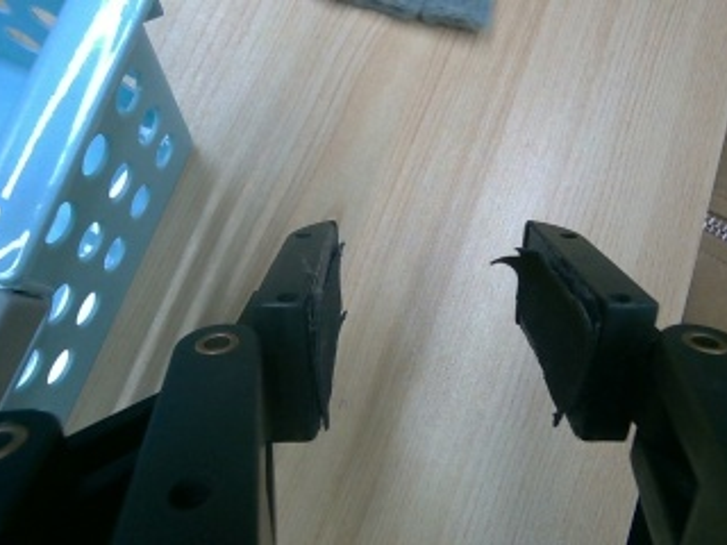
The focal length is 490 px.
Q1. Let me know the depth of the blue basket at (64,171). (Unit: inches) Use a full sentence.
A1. The distance from the camera to the blue basket at (64,171) is 2.9 in.

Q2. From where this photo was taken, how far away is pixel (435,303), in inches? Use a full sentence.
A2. From the viewpoint of this photo, pixel (435,303) is 6.2 in away.

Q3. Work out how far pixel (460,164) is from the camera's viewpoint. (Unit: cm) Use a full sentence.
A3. The depth of pixel (460,164) is 16.7 cm.

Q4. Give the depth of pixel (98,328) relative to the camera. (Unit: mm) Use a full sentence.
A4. Pixel (98,328) is at a depth of 138 mm.

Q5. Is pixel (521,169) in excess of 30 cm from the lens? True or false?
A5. False

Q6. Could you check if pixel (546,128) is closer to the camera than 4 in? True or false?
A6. False

